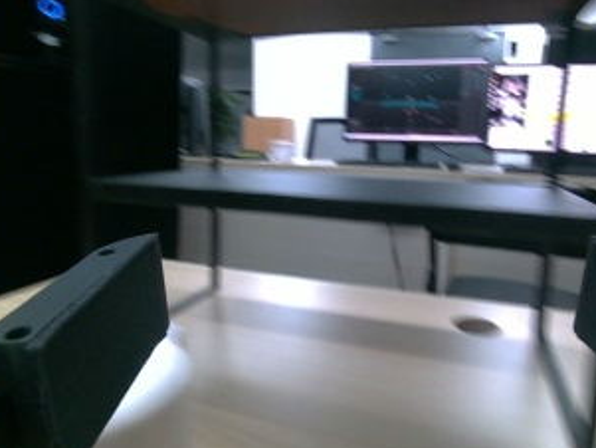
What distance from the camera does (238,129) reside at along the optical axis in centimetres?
399.1

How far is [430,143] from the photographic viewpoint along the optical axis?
1.833m

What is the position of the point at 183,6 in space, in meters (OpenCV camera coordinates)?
(-0.111, -0.211, 0.426)

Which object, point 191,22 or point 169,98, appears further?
point 169,98

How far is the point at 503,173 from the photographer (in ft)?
5.055

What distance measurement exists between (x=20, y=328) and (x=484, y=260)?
1515 millimetres

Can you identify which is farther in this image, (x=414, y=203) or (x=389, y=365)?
(x=389, y=365)

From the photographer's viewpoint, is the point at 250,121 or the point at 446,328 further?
the point at 250,121

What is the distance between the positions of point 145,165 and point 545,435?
1.563 m

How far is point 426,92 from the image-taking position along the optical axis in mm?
1801

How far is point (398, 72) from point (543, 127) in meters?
0.635

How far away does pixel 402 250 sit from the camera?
64.01 inches

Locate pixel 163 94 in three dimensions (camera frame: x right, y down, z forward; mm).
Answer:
(-482, -469, 1588)

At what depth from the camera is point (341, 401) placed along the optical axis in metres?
0.334

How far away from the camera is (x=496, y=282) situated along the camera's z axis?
1.201m

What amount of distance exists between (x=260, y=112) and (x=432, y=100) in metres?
2.666

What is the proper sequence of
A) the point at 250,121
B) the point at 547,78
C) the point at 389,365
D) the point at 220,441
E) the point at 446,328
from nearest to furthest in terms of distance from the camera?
1. the point at 220,441
2. the point at 389,365
3. the point at 446,328
4. the point at 547,78
5. the point at 250,121

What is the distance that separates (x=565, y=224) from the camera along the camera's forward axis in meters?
0.237

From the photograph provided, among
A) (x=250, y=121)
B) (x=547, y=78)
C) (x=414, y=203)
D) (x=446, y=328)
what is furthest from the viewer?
(x=250, y=121)

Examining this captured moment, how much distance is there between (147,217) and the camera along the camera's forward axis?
1.645 metres

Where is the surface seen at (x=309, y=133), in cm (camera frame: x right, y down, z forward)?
(7.3, -52.4, 250.5)

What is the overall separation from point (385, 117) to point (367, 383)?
1.669m

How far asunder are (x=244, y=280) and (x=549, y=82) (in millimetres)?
1574
